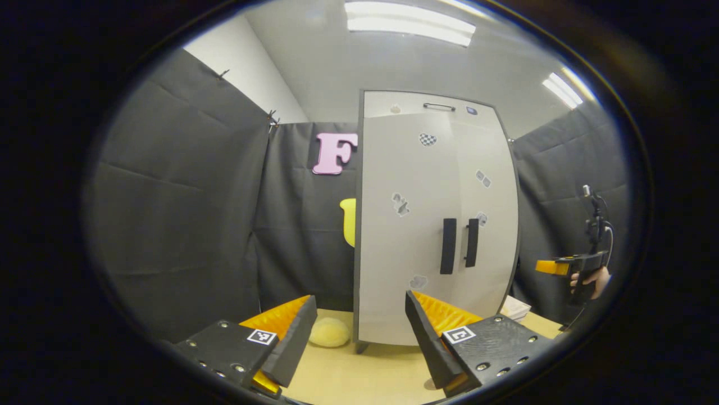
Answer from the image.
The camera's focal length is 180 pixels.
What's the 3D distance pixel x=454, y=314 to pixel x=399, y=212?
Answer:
about 0.395 metres
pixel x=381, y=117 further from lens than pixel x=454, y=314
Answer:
yes
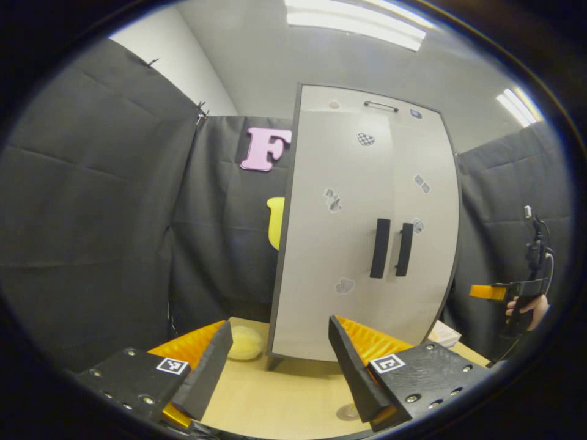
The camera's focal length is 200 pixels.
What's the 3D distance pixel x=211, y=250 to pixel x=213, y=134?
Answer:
about 0.868 metres
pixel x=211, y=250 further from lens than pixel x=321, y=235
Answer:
yes
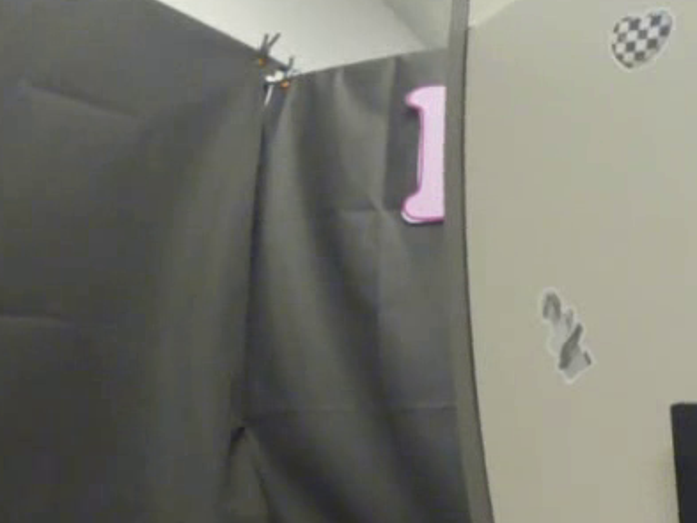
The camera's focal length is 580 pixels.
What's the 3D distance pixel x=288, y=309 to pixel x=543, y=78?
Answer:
about 0.867 metres
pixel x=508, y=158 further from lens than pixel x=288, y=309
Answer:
no
